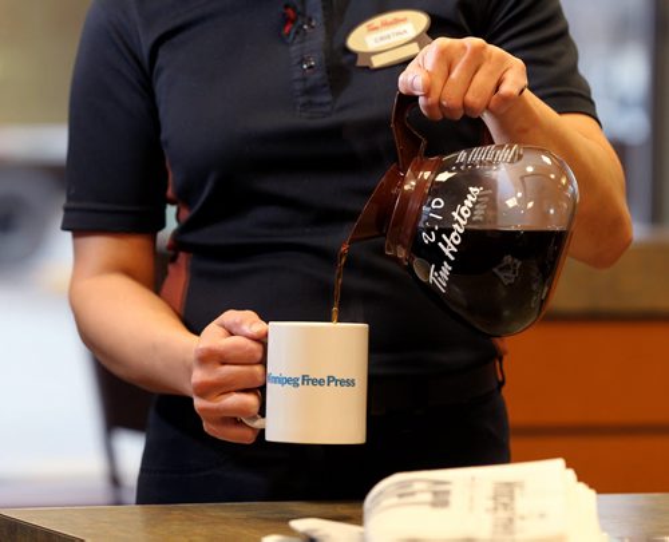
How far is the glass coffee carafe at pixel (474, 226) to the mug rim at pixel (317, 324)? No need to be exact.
About 14 cm.
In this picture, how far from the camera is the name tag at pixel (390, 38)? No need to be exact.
About 188 cm.
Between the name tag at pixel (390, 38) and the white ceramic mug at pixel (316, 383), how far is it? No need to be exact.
About 40 cm.
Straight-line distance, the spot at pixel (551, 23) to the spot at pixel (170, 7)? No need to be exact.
About 36 cm.
